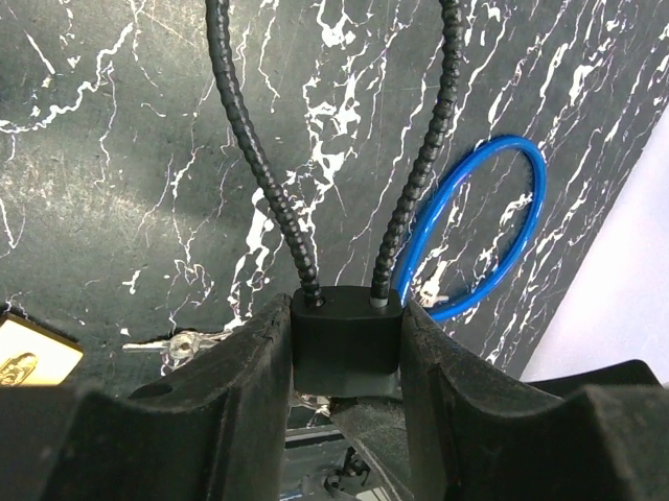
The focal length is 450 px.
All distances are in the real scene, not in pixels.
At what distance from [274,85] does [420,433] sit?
9.22 inches

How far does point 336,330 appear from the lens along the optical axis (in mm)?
129

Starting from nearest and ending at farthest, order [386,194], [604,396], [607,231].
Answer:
[604,396], [386,194], [607,231]

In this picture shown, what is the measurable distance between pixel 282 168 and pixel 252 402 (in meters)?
0.24

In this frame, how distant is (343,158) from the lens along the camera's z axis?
0.33 metres

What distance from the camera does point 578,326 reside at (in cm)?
67.4

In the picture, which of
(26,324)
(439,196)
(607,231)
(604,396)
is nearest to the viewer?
(604,396)

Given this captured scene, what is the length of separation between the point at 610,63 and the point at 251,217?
1.416ft

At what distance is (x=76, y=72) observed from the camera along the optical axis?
0.716ft

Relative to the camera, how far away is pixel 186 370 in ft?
0.29

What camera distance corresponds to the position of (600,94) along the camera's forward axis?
1.590ft

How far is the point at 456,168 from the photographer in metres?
0.40

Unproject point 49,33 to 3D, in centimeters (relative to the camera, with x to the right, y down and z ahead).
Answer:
(-12.7, -9.7, 20.7)

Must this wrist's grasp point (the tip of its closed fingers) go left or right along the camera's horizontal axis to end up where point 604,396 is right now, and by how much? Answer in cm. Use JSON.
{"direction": "right", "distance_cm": 1.6}

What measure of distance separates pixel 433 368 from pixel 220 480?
0.04 m

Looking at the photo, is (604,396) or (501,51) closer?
(604,396)

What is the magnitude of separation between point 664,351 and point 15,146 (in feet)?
2.39

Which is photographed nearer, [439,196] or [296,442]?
[439,196]

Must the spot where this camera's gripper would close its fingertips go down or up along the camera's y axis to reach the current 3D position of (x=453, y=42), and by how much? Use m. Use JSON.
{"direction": "up", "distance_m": 0.069}

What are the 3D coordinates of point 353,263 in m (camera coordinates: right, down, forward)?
(0.017, 0.011, 0.376)

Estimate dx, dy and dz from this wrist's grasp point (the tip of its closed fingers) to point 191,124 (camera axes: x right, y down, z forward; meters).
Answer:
(-0.084, -0.090, 0.108)

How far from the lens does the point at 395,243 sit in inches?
5.05

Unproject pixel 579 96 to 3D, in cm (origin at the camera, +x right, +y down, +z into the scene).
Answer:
(25.9, -16.3, 46.4)

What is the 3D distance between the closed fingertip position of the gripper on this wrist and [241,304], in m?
0.19

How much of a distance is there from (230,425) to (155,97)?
0.717ft

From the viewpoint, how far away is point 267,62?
0.874 feet

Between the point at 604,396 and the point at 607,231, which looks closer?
the point at 604,396
